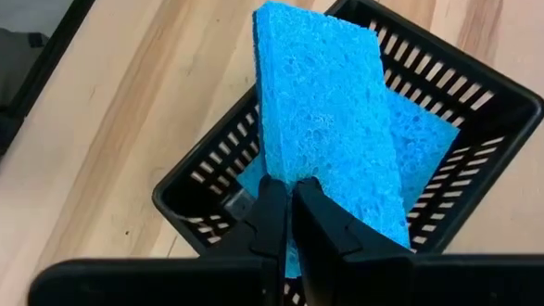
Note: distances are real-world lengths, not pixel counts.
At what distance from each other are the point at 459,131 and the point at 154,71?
21.1 centimetres

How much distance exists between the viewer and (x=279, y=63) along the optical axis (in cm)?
11.9

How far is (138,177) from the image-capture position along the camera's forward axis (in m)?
0.205

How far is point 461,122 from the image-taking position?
17.4cm

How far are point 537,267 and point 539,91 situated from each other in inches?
8.56

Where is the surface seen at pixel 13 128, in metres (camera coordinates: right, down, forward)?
(-0.197, -0.019, 0.223)

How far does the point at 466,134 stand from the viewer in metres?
0.172

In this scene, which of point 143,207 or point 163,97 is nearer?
point 143,207

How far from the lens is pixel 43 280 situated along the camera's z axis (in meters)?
0.033

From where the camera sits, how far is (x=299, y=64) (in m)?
0.123

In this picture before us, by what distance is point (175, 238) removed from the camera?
19.1cm

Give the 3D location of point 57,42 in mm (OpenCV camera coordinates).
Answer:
(-182, -94, 247)

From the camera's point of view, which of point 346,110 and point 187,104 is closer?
point 346,110

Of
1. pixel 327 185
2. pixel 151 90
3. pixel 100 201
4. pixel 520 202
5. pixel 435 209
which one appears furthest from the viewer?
pixel 151 90

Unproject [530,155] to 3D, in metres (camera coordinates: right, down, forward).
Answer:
(0.155, 0.001, 0.183)

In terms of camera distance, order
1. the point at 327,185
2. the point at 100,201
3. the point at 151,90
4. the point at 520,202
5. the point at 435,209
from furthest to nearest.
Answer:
the point at 151,90 > the point at 100,201 > the point at 520,202 > the point at 435,209 > the point at 327,185

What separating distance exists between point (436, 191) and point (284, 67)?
0.107 meters

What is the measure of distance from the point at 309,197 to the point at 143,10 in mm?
238

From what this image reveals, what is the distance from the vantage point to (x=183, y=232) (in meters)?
0.136

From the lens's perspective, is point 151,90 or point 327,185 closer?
point 327,185

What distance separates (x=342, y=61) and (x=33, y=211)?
0.226m

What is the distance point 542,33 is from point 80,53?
0.343 metres

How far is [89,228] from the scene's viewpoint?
199 mm
